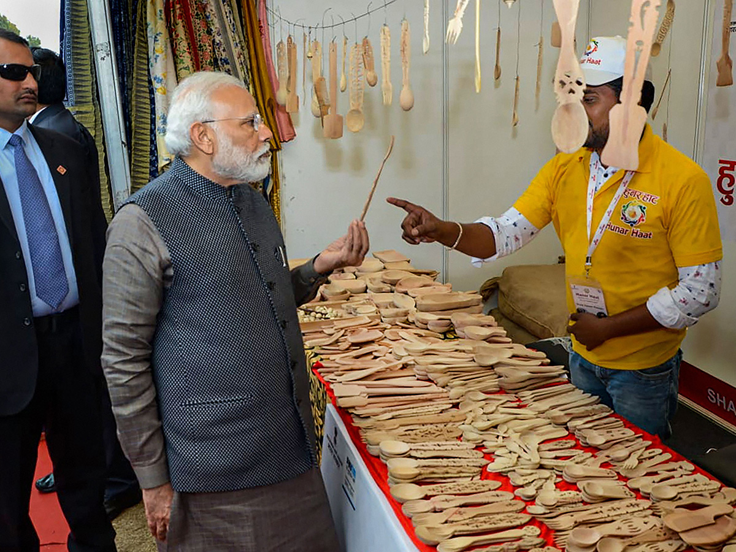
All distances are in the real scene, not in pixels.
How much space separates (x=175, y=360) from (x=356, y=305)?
1.55 metres

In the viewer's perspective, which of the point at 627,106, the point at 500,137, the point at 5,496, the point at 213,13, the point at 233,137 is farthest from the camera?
the point at 500,137

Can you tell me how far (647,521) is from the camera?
1.38 m

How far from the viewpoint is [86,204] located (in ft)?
7.78

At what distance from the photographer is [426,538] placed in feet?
4.47

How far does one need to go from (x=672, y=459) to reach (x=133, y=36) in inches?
117

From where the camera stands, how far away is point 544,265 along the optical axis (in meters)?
4.83

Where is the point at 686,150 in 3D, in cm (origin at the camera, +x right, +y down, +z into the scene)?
(185, -73, 392)

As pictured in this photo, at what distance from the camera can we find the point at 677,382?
2.17 meters

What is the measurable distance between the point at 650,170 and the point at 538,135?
294cm

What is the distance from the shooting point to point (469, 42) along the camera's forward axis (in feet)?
14.9

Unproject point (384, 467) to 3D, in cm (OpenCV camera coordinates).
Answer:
(4, 49, 173)

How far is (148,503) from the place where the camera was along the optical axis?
1.56 meters

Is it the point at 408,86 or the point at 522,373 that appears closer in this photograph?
the point at 522,373

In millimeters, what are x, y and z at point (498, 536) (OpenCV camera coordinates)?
(263, 528, 1363)

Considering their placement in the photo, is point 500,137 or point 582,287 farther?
point 500,137

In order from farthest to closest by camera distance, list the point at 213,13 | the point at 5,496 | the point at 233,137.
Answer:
the point at 213,13 → the point at 5,496 → the point at 233,137

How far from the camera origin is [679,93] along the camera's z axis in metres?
3.95

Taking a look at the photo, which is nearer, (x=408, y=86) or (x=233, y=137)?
(x=233, y=137)

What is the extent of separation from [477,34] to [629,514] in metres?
1.50

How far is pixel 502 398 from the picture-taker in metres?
2.02

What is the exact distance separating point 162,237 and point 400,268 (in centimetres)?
222

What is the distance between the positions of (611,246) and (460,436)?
0.75 metres
